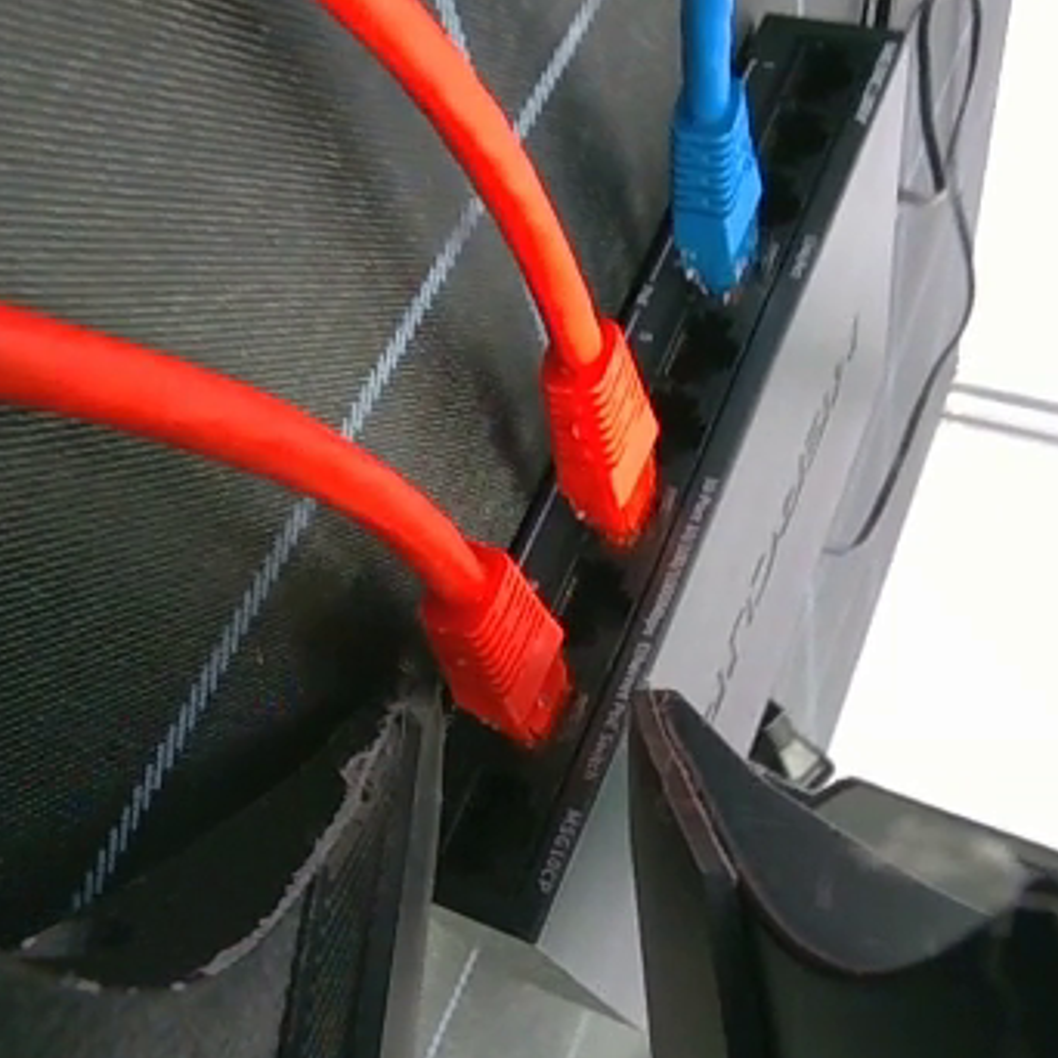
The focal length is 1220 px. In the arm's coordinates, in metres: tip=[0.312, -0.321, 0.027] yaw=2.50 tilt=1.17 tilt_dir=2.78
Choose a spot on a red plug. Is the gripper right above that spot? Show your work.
Red plug: pixel (499, 645)
Going straight down, the gripper lands at: (526, 721)
Gap right in the picture ≈ -0.006 m
Gap up in the picture ≈ 0.017 m
Picture right, in the arm's axes = (cos(yaw), sin(yaw)) = (cos(2.50), sin(2.50)) = (-0.801, 0.598)
Picture up, in the arm's axes = (-sin(yaw), cos(yaw)) = (-0.598, -0.801)
Move = gap right × picture right + gap up × picture up = -0.006 × (-0.801, 0.598) + 0.017 × (-0.598, -0.801) = (-0.005, -0.017) m
Target = tip + move = (0.312, -0.321) + (-0.005, -0.017) = (0.307, -0.338) m
Length of the move = √((-0.005)² + (-0.017)²) = 0.018 m
Lined up (within 0.02 m)? 0.018 < 0.02, so yes
